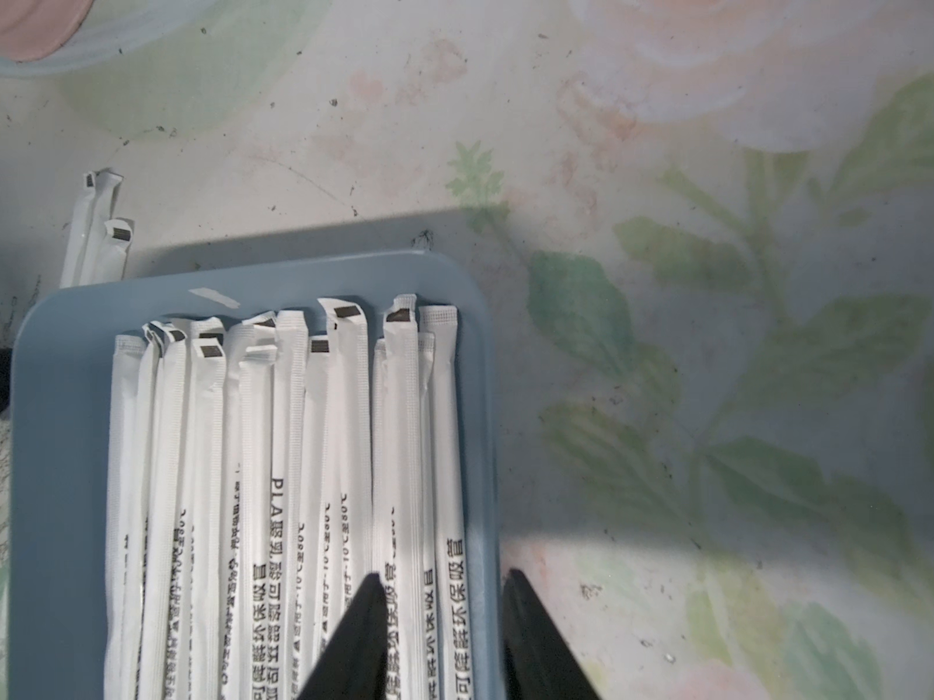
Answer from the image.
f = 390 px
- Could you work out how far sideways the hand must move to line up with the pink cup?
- Left 21.0 centimeters.
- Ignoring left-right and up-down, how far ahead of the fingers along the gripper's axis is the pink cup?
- Around 18.7 centimeters.
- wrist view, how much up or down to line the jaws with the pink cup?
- Up 14.1 centimeters.
